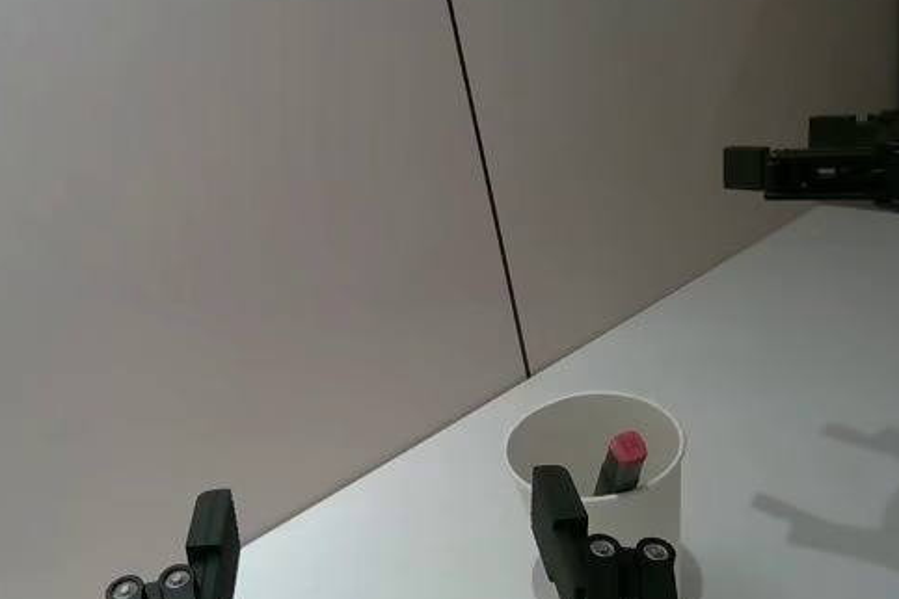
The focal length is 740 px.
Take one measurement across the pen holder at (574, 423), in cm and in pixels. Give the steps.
Actual size ≈ 8.2 cm
Edge pixels: (506, 454), (681, 472)
Size in pixels = √((681 − 506)² + (472 − 454)²) = 176 px
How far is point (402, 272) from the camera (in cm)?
55.3
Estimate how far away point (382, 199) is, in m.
0.533
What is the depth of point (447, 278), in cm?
57.4
